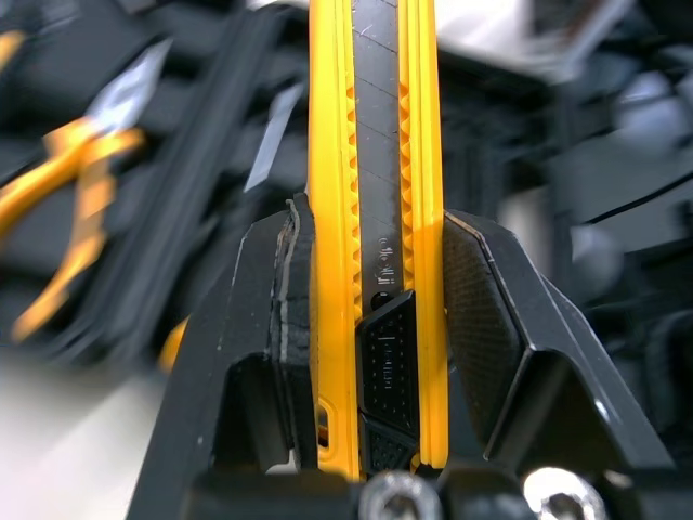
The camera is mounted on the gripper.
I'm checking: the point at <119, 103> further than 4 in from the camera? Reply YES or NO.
YES.

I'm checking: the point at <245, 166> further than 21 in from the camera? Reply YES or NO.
NO.

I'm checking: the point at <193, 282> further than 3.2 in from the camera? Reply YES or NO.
YES.

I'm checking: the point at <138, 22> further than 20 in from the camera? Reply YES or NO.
NO.

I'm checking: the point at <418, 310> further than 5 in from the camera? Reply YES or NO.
NO.

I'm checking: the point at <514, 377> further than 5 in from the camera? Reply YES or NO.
NO.

